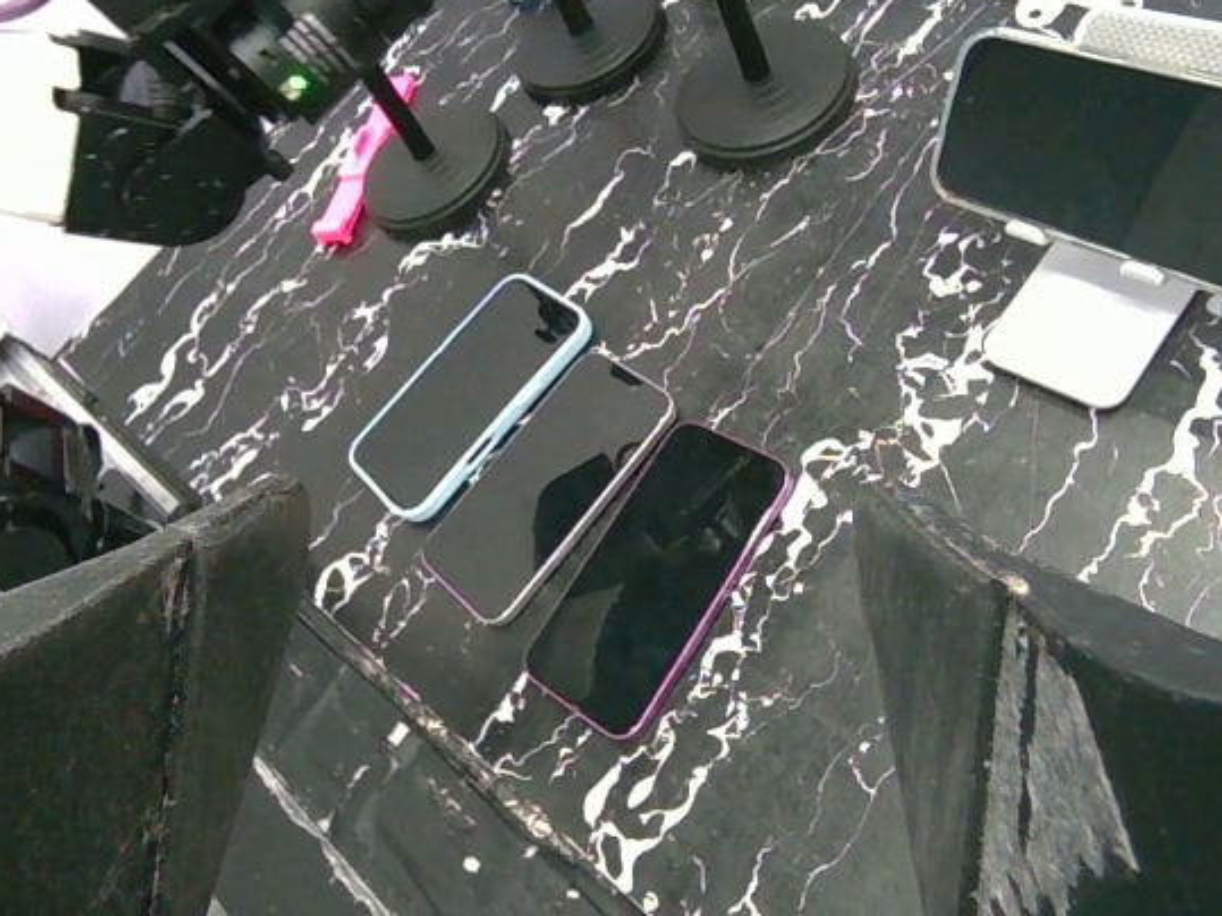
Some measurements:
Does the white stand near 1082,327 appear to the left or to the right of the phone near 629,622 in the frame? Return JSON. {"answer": "right"}
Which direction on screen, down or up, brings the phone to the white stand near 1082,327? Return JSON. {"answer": "up"}
